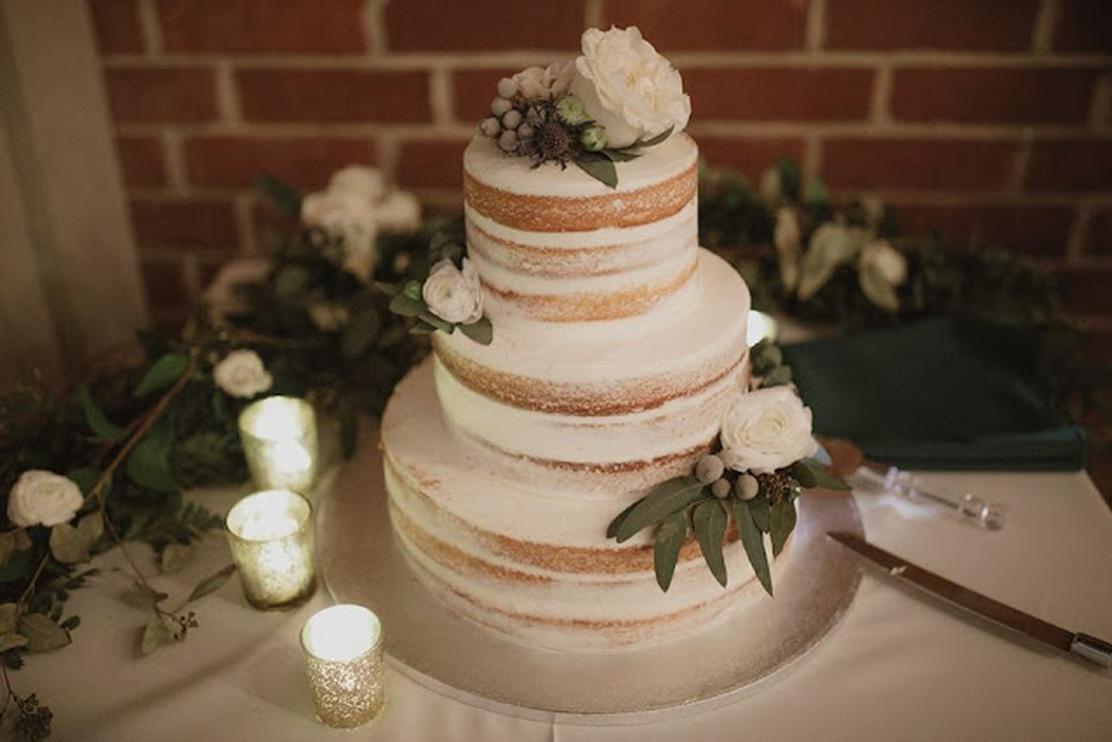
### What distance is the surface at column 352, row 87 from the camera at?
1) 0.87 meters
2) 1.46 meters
2)

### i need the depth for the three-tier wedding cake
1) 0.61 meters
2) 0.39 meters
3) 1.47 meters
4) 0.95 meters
4)

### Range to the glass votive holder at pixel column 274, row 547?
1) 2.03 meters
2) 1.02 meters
2)

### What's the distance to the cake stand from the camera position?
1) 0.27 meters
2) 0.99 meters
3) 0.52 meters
2)

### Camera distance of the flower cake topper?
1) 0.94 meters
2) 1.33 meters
1)

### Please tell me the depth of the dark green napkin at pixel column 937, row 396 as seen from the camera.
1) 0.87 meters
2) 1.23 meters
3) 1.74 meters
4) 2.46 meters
2)

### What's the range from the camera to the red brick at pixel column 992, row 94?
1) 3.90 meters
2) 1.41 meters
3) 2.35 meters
2)

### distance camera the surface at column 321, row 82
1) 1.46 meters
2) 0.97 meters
1)

